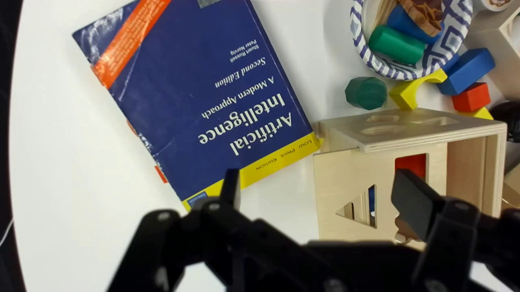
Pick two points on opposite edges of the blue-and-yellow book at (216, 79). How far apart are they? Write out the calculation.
Actual span ≈ 18.3 cm
Endpoints: (130, 124), (273, 51)
Apparent span = √((273 - 130)² + (124 - 51)²) = 161 px
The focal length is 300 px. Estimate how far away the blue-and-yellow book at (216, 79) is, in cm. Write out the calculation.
Depth = focal length · actual span / apparent span = 300 · 18.3 / 161 = 34.1 cm
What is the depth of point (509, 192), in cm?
40.6
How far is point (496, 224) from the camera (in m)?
0.114
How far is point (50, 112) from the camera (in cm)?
37.3
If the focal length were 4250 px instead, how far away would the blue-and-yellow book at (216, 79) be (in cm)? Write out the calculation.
Depth = focal length · actual span / apparent span = 4250 · 18.3 / 161 = 483.1 cm
